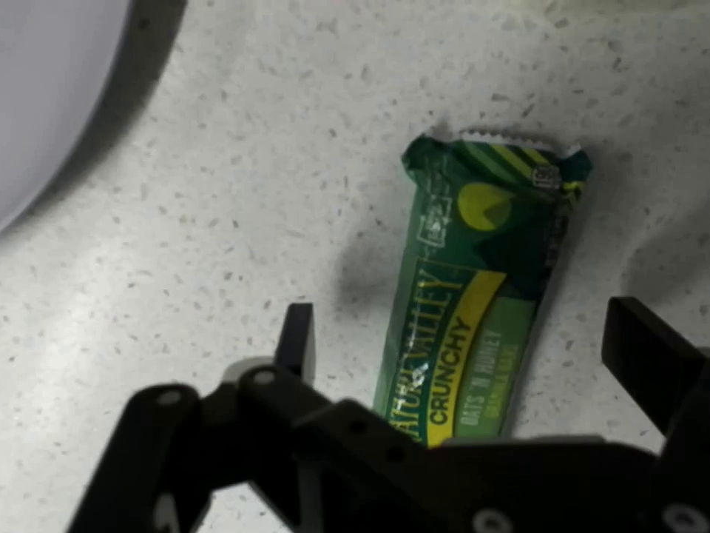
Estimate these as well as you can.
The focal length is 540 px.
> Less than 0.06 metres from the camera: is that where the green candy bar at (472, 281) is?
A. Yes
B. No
B. No
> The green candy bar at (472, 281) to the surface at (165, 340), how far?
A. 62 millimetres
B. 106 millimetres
B. 106 millimetres
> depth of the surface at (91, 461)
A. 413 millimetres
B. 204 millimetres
B. 204 millimetres
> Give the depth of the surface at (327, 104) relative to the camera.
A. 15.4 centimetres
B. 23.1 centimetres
A. 15.4 centimetres
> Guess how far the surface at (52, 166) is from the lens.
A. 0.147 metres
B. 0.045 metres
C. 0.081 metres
A. 0.147 metres
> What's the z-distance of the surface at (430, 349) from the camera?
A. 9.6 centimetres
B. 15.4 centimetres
B. 15.4 centimetres
